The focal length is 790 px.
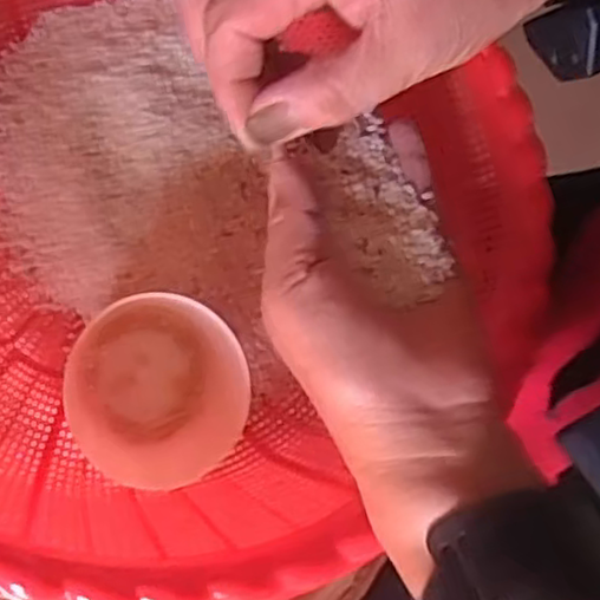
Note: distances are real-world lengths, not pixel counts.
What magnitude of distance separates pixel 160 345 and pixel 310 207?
129mm

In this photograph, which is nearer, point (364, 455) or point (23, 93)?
point (364, 455)

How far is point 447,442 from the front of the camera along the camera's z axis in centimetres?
28.1

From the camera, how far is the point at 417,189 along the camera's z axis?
1.108ft

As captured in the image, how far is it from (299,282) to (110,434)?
5.93 inches

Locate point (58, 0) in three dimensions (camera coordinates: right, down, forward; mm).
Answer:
(-142, -177, 432)

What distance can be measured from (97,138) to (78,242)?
2.34 inches

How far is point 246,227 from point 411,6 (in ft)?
0.597

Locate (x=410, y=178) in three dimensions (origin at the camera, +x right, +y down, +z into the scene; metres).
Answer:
(0.045, -0.052, 0.338)

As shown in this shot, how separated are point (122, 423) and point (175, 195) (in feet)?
0.389

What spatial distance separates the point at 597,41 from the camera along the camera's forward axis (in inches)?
13.02

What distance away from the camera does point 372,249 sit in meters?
0.321

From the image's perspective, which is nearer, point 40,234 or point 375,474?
point 375,474

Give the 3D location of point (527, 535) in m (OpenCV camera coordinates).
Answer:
(0.066, 0.069, 0.265)

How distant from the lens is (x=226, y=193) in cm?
41.4

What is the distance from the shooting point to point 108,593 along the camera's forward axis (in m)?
0.269

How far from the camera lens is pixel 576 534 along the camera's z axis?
10.58 inches

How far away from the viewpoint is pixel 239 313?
41.0cm

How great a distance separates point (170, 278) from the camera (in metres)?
0.397

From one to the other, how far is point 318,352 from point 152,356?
135 millimetres

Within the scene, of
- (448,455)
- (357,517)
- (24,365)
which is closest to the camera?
(448,455)

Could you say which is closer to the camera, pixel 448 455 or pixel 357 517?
pixel 448 455

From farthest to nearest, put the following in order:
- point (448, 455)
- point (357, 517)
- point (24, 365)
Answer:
point (24, 365) → point (357, 517) → point (448, 455)
